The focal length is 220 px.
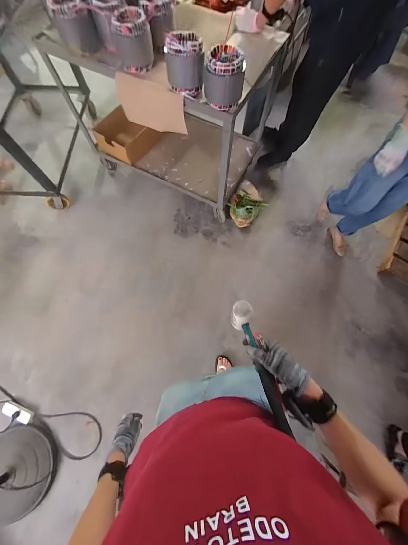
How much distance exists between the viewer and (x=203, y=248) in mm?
1544

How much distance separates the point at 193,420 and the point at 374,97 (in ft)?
8.73

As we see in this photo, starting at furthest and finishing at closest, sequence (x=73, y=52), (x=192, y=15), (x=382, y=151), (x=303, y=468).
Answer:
(x=192, y=15) > (x=73, y=52) > (x=382, y=151) > (x=303, y=468)

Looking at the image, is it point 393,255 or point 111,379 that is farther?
point 393,255

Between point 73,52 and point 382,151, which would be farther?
point 73,52

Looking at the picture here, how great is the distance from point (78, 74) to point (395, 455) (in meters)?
3.15

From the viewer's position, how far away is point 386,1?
870mm

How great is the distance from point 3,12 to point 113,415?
6.833ft

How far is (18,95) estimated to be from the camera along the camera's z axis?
170.8 cm

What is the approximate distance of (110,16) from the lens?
0.88 m

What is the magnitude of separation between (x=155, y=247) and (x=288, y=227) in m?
0.97

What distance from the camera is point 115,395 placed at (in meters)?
1.24

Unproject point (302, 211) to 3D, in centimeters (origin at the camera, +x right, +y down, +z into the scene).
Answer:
(69.5, -42.7, 156.3)

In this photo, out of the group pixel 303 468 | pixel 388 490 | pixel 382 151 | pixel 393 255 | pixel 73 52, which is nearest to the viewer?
pixel 303 468

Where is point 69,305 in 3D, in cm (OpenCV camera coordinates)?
(-87.2, 21.1, 143.6)

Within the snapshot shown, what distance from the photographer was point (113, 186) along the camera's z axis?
5.747ft

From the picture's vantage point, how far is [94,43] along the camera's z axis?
1.00 metres

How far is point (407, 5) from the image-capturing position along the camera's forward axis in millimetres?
1468

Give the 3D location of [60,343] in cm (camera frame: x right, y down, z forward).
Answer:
(-85.2, 42.3, 132.2)

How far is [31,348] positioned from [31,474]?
0.60m

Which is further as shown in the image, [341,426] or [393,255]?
[393,255]

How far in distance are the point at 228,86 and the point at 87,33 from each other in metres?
0.71

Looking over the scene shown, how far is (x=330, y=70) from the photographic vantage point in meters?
1.17
